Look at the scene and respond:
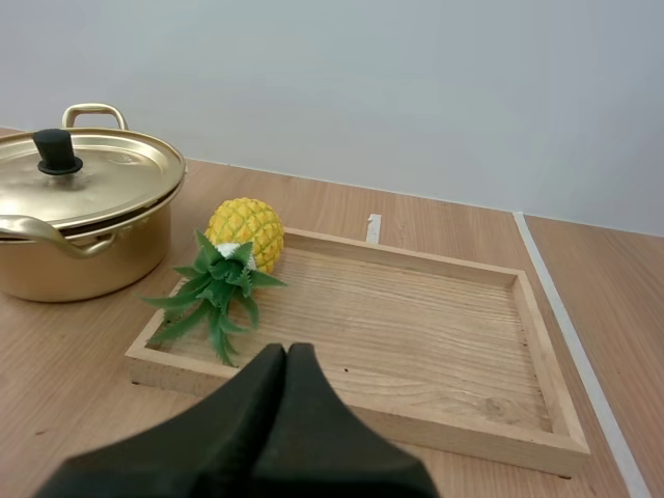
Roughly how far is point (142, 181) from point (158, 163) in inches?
1.45

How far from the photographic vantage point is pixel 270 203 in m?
0.429

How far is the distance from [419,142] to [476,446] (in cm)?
31.8

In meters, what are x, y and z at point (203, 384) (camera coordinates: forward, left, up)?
(0.232, 0.076, -0.076)

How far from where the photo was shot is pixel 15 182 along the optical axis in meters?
0.269

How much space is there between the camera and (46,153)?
0.274 m

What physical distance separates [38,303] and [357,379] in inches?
9.11

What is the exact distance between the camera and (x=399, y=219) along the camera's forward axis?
1.412 feet

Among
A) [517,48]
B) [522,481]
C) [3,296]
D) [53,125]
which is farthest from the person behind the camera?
[53,125]

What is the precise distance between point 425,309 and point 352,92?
246 mm

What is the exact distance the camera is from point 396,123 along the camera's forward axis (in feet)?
1.424

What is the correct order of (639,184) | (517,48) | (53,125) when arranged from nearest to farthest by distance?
(517,48) < (639,184) < (53,125)

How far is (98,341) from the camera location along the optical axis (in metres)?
0.263

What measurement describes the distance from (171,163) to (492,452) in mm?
301

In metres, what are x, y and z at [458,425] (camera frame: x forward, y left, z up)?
(0.217, -0.067, -0.094)

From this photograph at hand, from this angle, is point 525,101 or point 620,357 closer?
point 620,357

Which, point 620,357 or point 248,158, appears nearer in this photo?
point 620,357

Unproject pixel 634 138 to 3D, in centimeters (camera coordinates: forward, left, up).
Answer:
(40.5, -30.5, 11.7)

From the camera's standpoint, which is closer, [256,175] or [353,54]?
[353,54]

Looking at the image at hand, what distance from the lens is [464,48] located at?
381 millimetres

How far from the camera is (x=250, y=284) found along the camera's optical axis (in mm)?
256

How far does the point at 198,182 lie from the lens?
45.3 centimetres

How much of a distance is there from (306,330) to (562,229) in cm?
33.5
